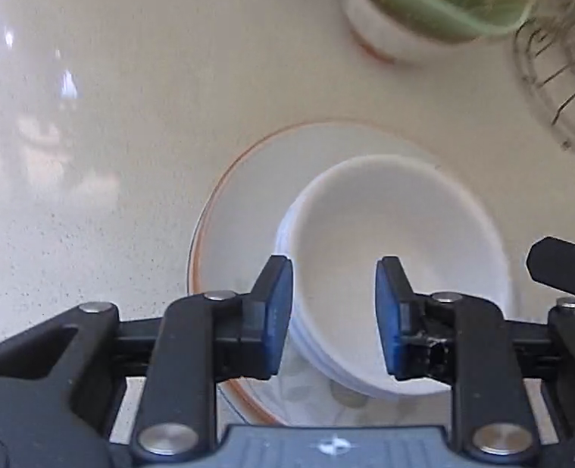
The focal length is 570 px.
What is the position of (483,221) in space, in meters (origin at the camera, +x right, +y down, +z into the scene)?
(0.103, -0.005, 0.288)

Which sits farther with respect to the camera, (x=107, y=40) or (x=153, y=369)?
(x=107, y=40)

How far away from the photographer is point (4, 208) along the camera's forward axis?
297 mm

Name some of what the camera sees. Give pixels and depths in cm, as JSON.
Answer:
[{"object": "table", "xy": [50, 57], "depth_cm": 33.8}]

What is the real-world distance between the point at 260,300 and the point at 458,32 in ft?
0.980

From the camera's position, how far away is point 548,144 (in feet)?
1.486

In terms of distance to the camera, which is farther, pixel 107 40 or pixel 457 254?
pixel 107 40

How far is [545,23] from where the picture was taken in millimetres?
471

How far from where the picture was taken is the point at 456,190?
0.950 feet

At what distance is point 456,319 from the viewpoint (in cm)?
9.9

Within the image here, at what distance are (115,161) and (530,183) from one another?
0.316m

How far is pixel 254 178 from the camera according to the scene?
306 mm

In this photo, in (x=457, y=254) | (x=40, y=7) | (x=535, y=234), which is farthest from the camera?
(x=535, y=234)

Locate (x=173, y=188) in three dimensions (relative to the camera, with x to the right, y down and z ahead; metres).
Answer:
(-0.068, -0.026, 0.335)

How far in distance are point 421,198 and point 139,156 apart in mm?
168

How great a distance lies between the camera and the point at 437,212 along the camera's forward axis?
0.295 meters

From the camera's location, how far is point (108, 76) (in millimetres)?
347

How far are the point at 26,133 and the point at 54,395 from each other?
287 millimetres
